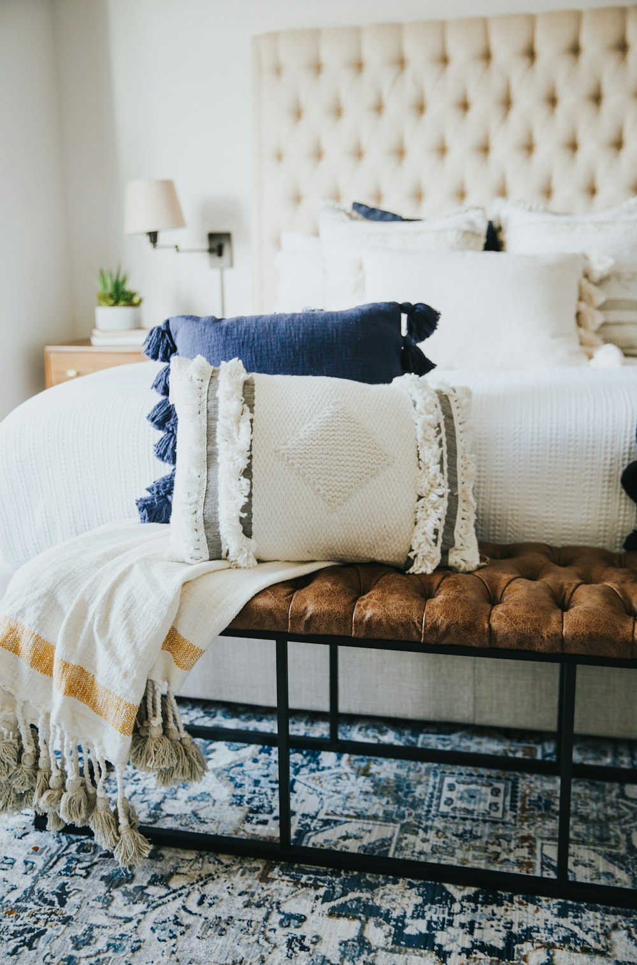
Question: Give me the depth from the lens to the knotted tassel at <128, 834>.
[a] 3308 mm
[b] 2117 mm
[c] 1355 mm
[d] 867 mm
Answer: [b]

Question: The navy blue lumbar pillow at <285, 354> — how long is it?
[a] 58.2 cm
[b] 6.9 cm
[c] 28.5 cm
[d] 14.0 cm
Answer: [a]

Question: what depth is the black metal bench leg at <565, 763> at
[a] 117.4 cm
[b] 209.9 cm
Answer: [b]

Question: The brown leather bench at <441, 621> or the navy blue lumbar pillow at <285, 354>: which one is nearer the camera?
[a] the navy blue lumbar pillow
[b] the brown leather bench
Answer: [b]

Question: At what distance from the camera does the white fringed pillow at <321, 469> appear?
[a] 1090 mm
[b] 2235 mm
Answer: [b]

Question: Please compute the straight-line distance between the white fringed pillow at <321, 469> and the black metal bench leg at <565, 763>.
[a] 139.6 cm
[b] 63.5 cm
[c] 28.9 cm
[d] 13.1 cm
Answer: [b]

